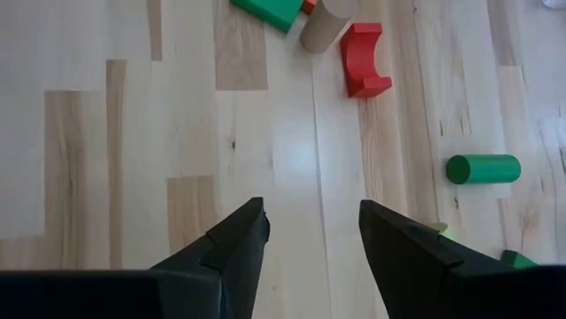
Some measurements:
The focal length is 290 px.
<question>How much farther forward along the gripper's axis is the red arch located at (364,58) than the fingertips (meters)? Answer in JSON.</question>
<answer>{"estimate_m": 0.195}</answer>
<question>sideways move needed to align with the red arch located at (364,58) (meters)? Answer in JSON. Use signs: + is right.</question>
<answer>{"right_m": 0.063}</answer>
